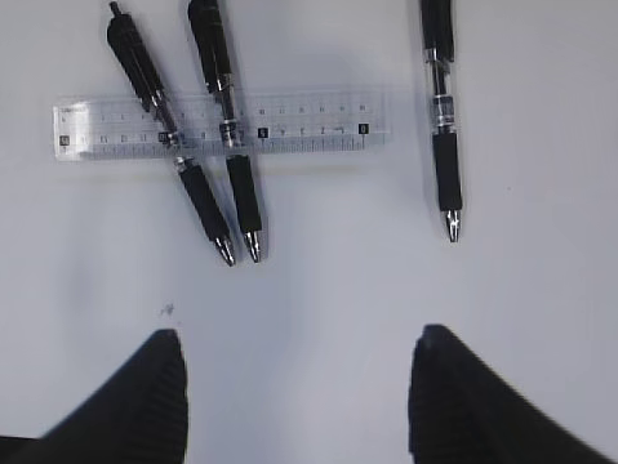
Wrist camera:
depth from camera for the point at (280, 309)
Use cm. 32.8 cm
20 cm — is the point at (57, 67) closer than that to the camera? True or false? false
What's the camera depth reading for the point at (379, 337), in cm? 32.6 cm
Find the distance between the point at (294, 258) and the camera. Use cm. 32.6 cm
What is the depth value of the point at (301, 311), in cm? 32.7 cm
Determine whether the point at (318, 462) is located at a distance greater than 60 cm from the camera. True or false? false
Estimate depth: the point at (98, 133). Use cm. 32.3 cm
